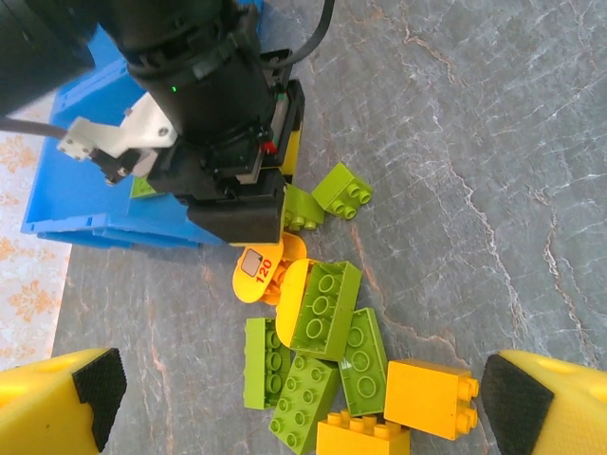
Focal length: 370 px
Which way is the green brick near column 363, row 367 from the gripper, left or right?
right
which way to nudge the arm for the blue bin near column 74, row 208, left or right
left
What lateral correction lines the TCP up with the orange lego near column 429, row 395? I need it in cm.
6.7 centimeters right
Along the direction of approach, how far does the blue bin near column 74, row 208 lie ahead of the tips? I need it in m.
0.340 meters
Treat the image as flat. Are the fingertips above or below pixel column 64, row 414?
above
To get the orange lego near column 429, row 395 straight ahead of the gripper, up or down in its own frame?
down
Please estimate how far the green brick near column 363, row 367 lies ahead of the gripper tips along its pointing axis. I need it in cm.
11.3 centimeters
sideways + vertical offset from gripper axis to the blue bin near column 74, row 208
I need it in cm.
27.7 centimeters left, 10.1 centimeters down
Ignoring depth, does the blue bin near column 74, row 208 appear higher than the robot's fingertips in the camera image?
yes
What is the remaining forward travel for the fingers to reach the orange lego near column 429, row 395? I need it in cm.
7.0 centimeters
